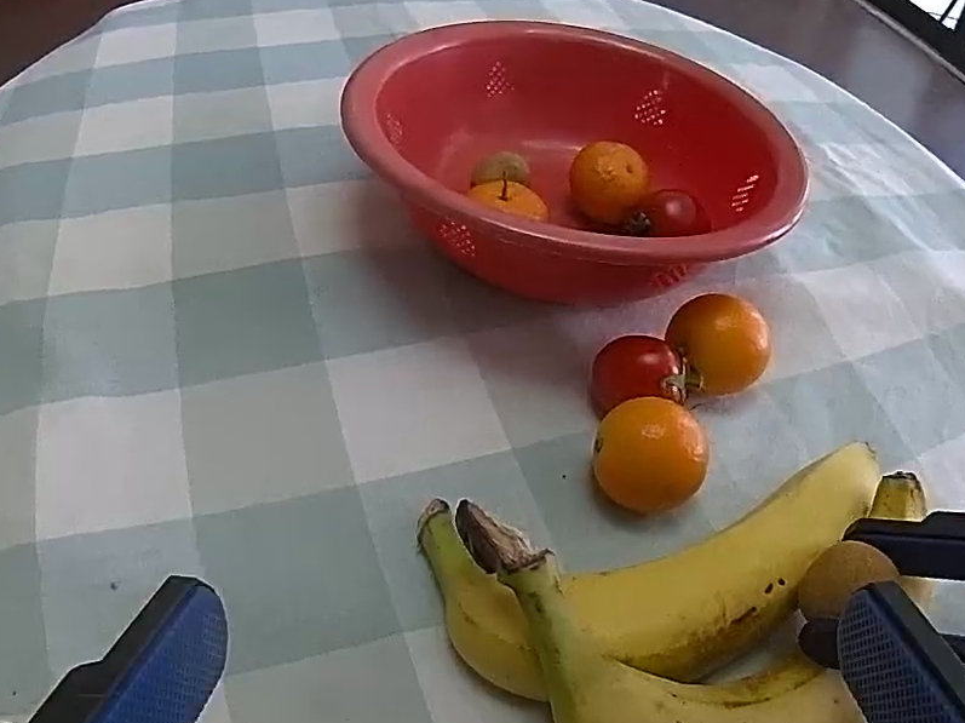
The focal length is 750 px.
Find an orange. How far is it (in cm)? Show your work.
Pixel: (650, 447)
Endpoints: (650, 397), (650, 514)
Size in the image = 514 - 397 = 117 px
Real size ≈ 3.7 cm
Distance from the camera = focal length * real size / size in the image = 750 * 3.7 / 117 = 23.7 cm
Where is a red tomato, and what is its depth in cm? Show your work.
Pixel: (637, 366)
Endpoints: (589, 380), (681, 364)
Size in the image = sqrt((681 - 589)^2 + (380 - 364)^2) = 93 px
Real size ≈ 3.3 cm
Distance from the camera = focal length * real size / size in the image = 750 * 3.3 / 93 = 26.6 cm
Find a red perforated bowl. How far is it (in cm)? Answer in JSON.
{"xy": [448, 98], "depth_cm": 34.8}
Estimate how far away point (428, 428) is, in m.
0.254
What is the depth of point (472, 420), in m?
0.259
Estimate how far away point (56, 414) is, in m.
0.227
